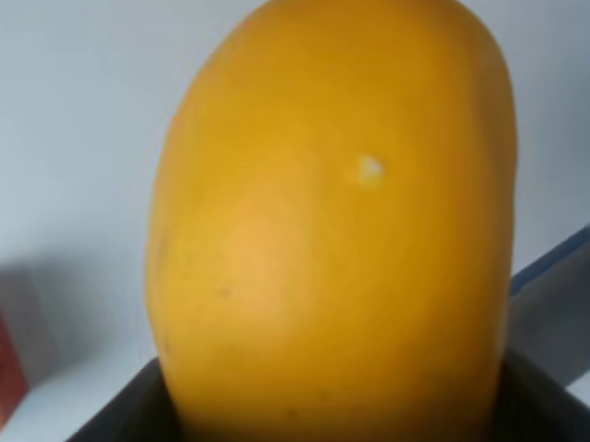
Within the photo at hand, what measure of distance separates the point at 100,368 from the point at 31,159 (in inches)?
3.78

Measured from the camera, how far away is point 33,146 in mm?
251

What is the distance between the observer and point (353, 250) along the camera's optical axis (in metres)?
0.074

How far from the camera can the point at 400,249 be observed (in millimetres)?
74

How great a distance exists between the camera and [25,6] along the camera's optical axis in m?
0.241

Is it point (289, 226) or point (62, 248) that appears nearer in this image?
point (289, 226)

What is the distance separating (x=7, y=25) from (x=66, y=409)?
16.5cm

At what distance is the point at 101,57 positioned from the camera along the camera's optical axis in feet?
0.818

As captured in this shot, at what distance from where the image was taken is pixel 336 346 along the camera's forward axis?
7.6 centimetres

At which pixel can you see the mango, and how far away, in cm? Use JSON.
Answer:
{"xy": [334, 237], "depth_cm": 7.4}

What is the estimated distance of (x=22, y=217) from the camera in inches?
10.05

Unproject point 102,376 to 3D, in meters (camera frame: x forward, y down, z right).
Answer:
(0.271, 0.070, -0.086)

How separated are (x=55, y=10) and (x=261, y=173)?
0.206 metres

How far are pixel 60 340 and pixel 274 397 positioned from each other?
0.213 meters

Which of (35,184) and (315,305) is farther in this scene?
(35,184)

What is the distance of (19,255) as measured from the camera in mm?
257

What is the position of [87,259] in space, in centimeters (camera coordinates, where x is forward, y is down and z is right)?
(26.3, 1.7, -9.0)
